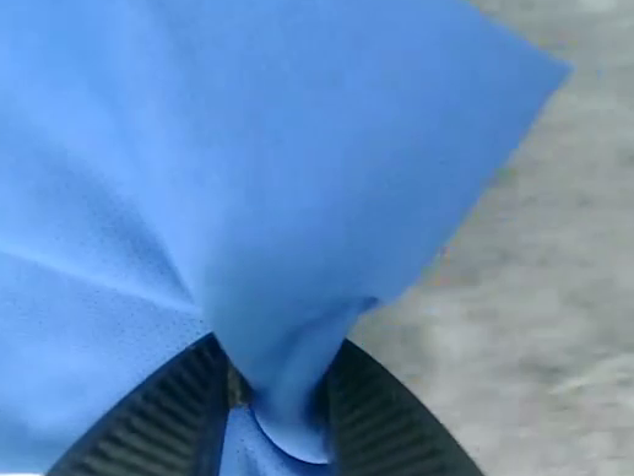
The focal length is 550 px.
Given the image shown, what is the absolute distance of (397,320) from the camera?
13.9cm

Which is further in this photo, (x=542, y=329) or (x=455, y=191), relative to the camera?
(x=542, y=329)

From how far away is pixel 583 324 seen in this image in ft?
0.455

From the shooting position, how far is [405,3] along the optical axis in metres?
0.105

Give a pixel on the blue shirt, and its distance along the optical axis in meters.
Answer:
(157, 173), 0.117 meters

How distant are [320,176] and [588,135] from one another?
5.9 cm

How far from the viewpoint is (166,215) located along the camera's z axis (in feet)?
0.394

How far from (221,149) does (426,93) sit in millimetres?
43

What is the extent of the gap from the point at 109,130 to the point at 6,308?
0.052 meters

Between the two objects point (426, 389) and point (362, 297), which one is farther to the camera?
point (426, 389)

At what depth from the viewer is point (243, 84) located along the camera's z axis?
11.0cm

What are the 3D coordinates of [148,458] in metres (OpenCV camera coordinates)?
(-0.026, 0.035, 0.086)

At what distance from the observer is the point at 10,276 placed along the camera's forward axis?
12.8 cm

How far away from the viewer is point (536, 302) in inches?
5.38

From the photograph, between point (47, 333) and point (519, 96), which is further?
point (47, 333)

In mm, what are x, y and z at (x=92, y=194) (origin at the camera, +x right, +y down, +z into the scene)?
(-48, -9, 119)

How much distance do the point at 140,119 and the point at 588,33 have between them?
0.092 metres

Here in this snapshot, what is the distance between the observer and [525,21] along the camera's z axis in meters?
0.111
